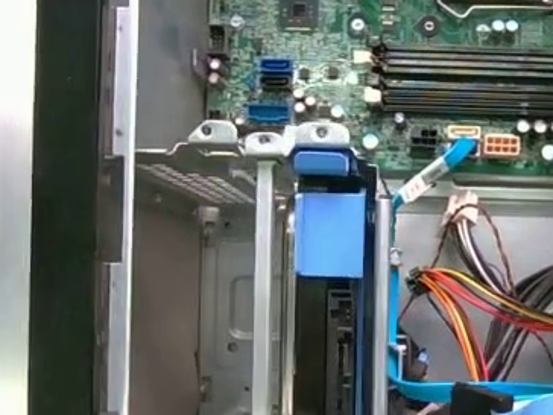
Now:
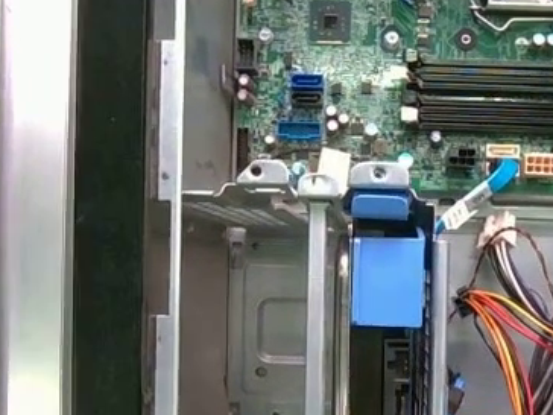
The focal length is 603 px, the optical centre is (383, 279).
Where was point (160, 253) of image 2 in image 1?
[114, 205]
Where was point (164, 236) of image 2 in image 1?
[119, 190]
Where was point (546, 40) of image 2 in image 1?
[505, 26]
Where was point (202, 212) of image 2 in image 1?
[167, 181]
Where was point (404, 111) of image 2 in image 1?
[368, 93]
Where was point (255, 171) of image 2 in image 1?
[206, 130]
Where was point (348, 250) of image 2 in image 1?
[295, 207]
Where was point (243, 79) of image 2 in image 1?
[215, 64]
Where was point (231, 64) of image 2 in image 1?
[203, 49]
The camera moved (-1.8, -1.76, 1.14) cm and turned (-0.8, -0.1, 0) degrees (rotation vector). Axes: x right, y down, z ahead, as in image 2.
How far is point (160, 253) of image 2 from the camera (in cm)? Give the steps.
Match in image 1: (114, 205)
Lens distortion: small
Without the rotation = (114, 205) rotated by (0.8, 0.1, 0) degrees = (115, 196)
Parallax in y = 196 - 253 = -57 px
Pixels from centre = 196 - 279 = -83 px
Depth = (focal length * move down - pixels from centre * move ahead) / parallax = (603 * (-1.76) - (-83) * 1.14) / (-57) = (-1061.28 - (-94.62)) / (-57) = -966.66 / (-57) = 17.0 cm
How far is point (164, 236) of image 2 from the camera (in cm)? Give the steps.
Match in image 1: (119, 190)
Lens distortion: small
Without the rotation = (119, 190) rotated by (0.8, 0.1, 0) degrees = (120, 181)
Parallax in y = 181 - 236 = -55 px
Pixels from centre = 181 - 279 = -98 px
Depth = (focal length * move down - pixels from centre * move ahead) / parallax = (603 * (-1.76) - (-98) * 1.14) / (-55) = (-1061.28 - (-111.72)) / (-55) = -949.56 / (-55) = 17.3 cm
